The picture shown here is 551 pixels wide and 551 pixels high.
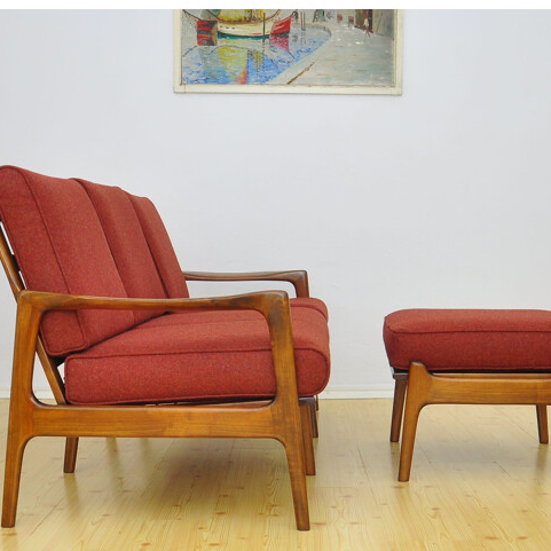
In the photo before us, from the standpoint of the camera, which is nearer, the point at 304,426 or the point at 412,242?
the point at 304,426

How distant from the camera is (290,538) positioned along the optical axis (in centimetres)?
209

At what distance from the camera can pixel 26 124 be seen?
4.12 meters

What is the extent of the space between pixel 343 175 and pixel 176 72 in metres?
0.87

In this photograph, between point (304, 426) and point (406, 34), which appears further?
point (406, 34)

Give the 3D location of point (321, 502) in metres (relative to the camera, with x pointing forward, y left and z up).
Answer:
(2.41, -0.12, -0.61)

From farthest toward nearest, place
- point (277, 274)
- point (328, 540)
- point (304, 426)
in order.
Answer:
point (277, 274)
point (304, 426)
point (328, 540)

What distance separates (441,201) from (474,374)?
1.66 m

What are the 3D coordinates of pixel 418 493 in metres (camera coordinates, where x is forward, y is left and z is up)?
(2.51, -0.40, -0.61)

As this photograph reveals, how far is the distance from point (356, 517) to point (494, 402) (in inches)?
22.5

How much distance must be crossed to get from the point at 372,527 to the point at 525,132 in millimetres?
2490

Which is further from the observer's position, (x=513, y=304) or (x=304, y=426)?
(x=513, y=304)

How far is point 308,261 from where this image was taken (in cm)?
413

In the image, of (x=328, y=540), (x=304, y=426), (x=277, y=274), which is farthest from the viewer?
(x=277, y=274)

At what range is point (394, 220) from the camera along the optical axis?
13.5ft

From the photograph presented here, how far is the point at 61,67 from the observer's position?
4111 millimetres

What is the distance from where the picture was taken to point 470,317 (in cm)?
264

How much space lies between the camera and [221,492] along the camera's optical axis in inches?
99.1

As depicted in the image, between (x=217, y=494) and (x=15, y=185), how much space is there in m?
0.99

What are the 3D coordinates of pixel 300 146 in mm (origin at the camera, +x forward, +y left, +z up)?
(4112, -115, 584)

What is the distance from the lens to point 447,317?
104 inches

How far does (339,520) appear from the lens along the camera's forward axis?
2.24 m

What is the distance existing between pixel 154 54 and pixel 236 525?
8.29 feet
